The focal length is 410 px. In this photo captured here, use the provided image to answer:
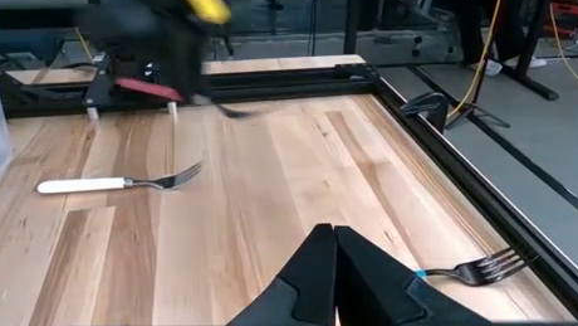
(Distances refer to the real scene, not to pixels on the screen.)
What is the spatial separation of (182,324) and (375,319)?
0.878 ft

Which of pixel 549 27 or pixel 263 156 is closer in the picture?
pixel 263 156

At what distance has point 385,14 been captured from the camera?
357.1 cm

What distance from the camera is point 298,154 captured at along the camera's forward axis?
0.500m

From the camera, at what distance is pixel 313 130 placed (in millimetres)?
550

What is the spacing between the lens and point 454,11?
302.7cm

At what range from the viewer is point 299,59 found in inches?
30.20

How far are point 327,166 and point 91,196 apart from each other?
10.12 inches

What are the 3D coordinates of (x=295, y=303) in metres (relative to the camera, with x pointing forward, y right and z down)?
(0.063, 0.001, 0.022)

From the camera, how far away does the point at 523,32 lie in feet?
10.103

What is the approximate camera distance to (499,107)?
271.7 cm

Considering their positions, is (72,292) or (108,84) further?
(108,84)

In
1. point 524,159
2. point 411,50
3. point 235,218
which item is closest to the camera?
point 235,218

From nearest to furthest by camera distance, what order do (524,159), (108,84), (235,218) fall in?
1. (235,218)
2. (108,84)
3. (524,159)

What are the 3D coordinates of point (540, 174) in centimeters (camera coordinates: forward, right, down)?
(206.0, 130.5, 5.8)

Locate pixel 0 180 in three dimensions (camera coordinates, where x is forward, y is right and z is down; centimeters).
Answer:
(44.4, -31.2, 1.9)

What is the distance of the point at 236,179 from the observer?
0.455 m

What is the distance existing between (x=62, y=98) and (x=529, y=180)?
6.974 feet

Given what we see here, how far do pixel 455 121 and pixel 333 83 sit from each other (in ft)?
7.035

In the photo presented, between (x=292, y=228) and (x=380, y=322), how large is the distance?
32.8cm

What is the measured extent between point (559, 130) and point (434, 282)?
2.670 metres

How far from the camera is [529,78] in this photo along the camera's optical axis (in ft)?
10.127

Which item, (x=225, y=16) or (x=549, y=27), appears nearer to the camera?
(x=225, y=16)
